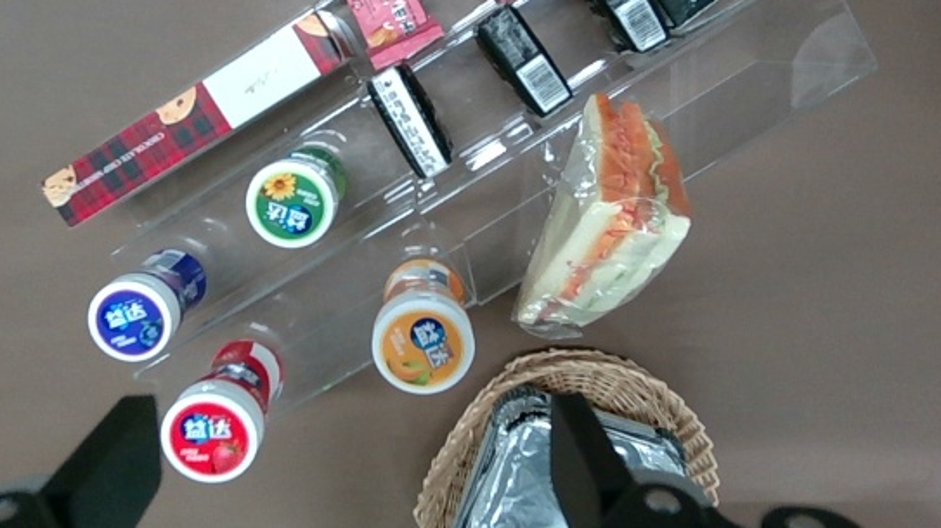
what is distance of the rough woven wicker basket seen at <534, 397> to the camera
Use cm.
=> about 52.8 centimeters
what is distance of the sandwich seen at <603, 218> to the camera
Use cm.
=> about 32.5 centimeters
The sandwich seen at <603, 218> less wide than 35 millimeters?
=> no
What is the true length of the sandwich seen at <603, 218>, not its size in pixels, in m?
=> about 0.134 meters
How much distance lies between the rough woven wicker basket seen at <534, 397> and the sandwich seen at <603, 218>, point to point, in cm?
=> about 25.7 centimeters
